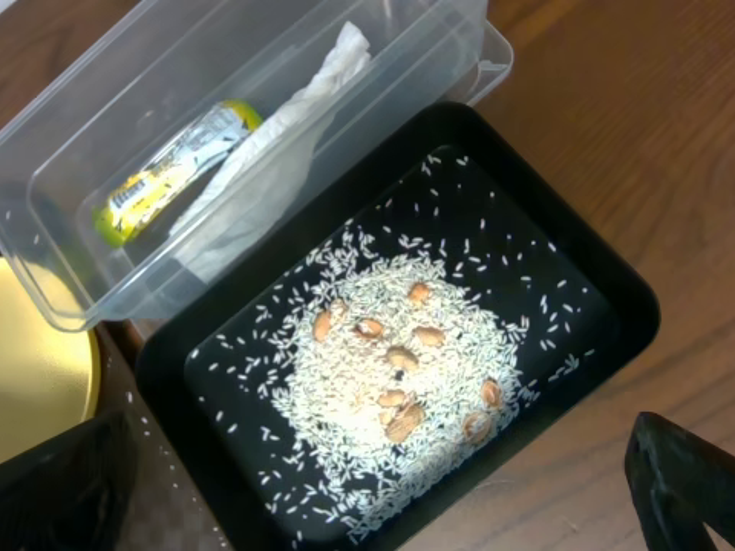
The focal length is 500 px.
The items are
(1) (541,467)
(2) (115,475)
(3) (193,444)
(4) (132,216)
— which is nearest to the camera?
(2) (115,475)

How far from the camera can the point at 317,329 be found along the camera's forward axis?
1.091ft

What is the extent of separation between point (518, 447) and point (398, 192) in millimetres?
178

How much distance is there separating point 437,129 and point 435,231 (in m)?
0.067

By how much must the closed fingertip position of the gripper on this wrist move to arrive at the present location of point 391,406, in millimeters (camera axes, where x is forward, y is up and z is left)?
(218, -48, -14)

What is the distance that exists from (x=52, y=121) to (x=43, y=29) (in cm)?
21.3

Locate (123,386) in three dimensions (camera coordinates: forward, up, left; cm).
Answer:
(35.2, -7.8, 17.2)

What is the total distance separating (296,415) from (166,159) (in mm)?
196

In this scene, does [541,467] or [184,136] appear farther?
[184,136]

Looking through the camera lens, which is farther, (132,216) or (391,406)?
(132,216)

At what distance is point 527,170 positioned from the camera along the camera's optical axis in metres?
0.296

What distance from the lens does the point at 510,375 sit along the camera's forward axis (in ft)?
0.991

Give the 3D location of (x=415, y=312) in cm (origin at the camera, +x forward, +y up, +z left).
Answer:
(32.1, -2.4, -3.1)

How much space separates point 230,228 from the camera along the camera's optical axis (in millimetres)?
295

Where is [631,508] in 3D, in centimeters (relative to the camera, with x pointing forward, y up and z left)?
(27.9, -13.3, -15.0)

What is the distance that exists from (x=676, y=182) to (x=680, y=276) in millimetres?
60

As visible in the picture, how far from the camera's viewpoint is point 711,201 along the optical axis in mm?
300

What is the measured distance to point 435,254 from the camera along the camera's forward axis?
32.6 cm

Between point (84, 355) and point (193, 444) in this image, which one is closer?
point (193, 444)

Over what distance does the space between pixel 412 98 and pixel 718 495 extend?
0.916ft

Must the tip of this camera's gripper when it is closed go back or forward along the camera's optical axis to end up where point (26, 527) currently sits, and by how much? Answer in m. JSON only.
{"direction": "back", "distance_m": 0.027}

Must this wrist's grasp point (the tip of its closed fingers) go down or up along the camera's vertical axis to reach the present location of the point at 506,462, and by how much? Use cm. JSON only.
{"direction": "down", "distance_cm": 7.8}

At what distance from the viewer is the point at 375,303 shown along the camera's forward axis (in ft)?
1.074

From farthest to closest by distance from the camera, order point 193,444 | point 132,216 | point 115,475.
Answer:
point 132,216, point 193,444, point 115,475

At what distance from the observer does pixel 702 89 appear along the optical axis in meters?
0.314

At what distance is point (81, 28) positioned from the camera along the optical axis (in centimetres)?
42.9

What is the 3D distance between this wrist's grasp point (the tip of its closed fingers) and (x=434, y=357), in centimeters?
22.2
